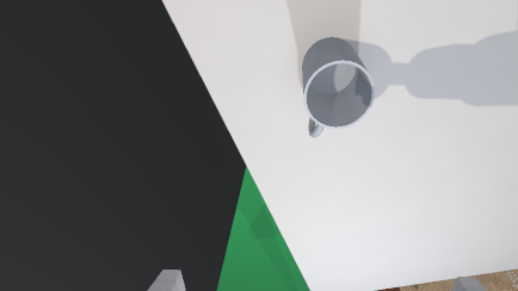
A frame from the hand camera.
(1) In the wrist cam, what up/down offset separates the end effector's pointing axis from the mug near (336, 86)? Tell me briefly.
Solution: Go 9 mm up.
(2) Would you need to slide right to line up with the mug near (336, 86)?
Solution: Yep
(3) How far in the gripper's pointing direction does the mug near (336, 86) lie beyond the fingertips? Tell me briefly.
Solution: About 341 mm along the axis.
